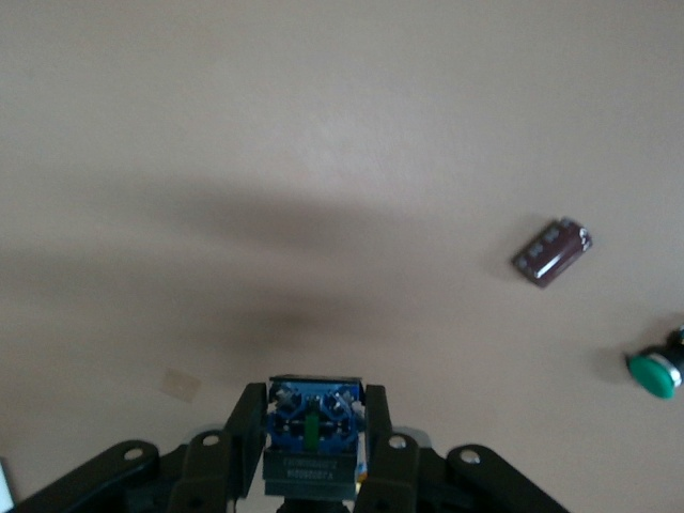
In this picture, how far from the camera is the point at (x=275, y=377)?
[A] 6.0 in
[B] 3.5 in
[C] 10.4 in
A
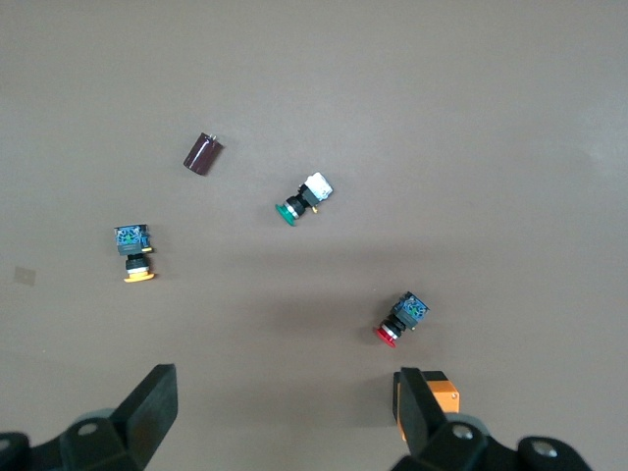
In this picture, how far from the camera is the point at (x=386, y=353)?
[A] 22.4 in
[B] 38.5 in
A
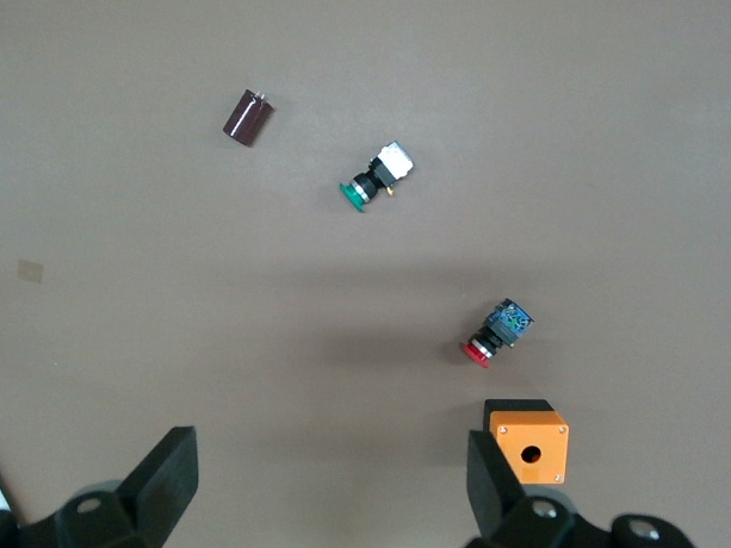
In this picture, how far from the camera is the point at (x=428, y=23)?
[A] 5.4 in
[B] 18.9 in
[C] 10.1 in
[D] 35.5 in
B
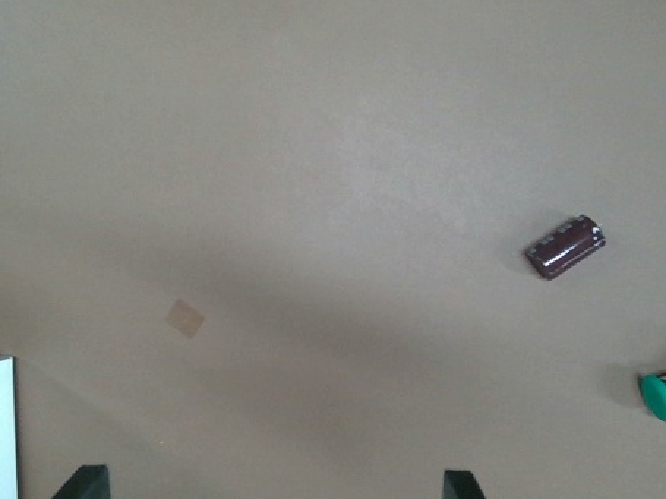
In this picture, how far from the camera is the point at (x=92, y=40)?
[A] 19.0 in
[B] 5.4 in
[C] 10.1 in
A
